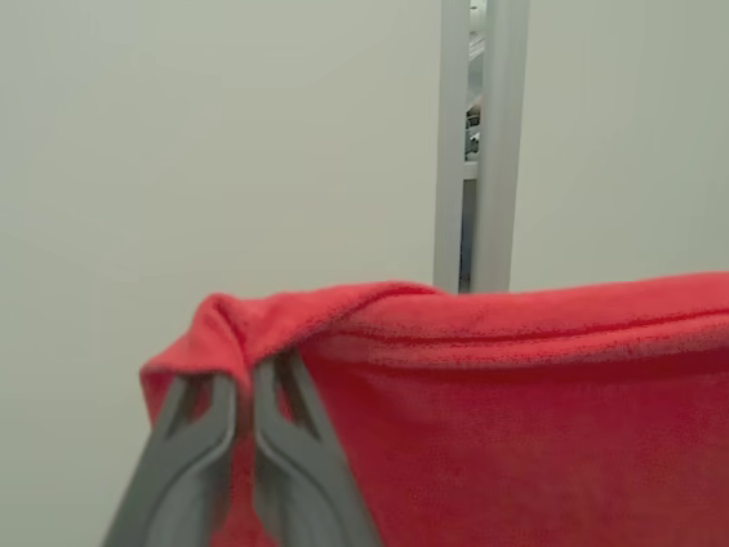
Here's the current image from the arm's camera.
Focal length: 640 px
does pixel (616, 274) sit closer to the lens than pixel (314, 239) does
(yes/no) No.
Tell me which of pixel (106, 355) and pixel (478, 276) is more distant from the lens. Pixel (478, 276).
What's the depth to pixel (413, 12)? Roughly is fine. About 63 centimetres.
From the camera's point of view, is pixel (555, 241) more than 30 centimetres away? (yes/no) Yes.
